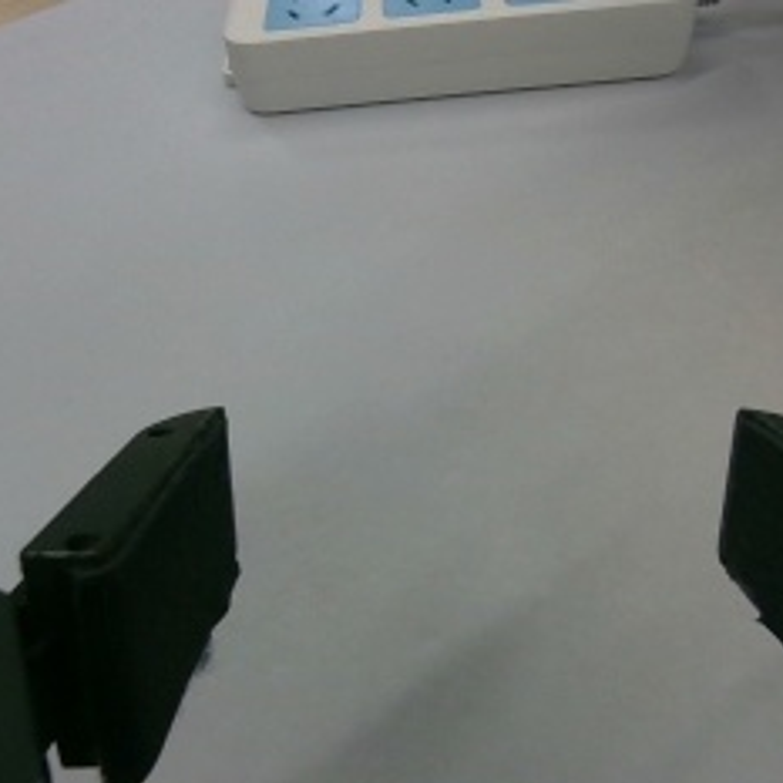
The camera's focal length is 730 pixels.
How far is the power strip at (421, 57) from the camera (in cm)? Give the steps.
Real span ≈ 16.2 cm
Endpoints: (226, 57), (683, 57)
Span in pixels = 683 - 226 = 457 px
Depth = focal length × real span / span in pixels = 730 × 16.2 / 457 = 25.9 cm
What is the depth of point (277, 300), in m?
0.212
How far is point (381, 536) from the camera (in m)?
0.163
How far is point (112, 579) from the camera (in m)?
0.064
